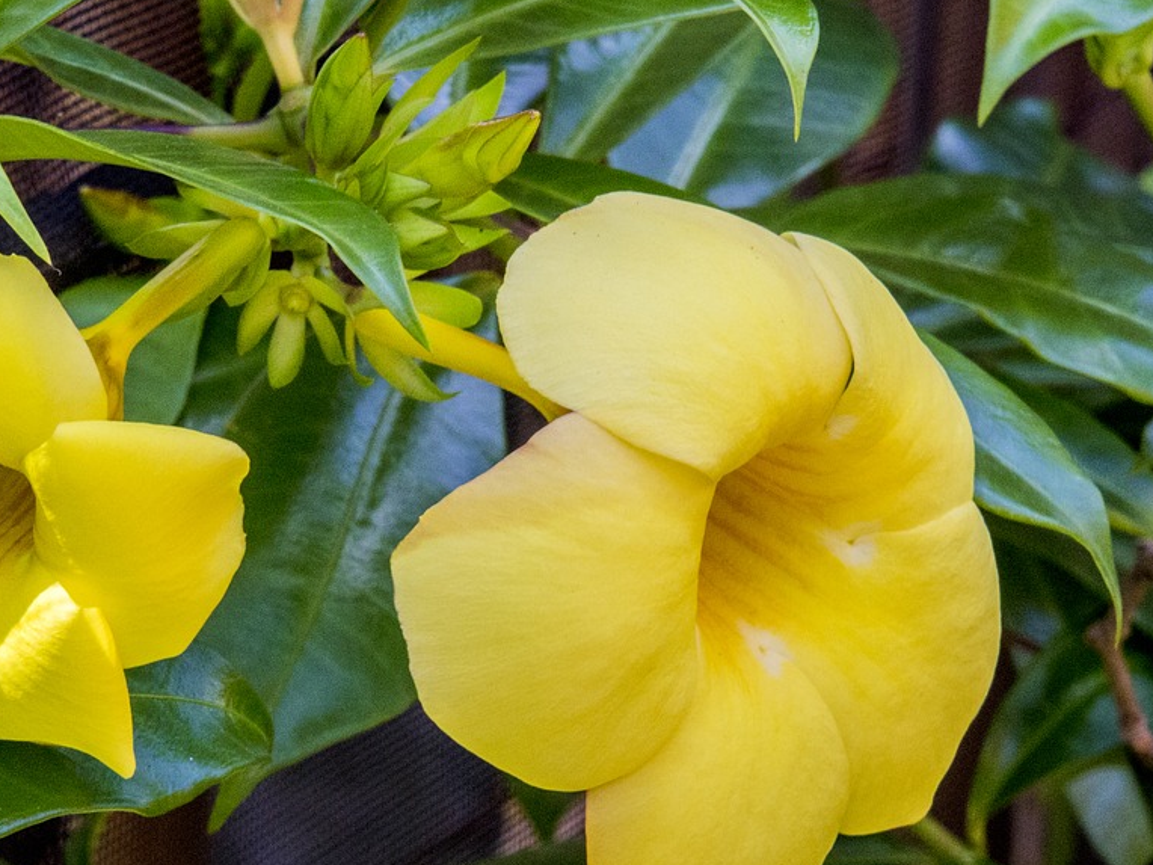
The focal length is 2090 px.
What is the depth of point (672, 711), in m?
0.267
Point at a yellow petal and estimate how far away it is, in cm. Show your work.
Pixel: (559, 604)
Opposite edges: (521, 775), (598, 427)
Size in the image = √((598 - 521)² + (775 - 427)²) = 356 px
Physical size ≈ 4.3 cm
Depth = focal length × physical size / size in the image = 2090 × 4.3 / 356 = 25.2 cm
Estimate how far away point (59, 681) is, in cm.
25.6
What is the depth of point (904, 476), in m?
0.283
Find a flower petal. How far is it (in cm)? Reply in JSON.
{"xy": [716, 824], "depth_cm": 26.8}
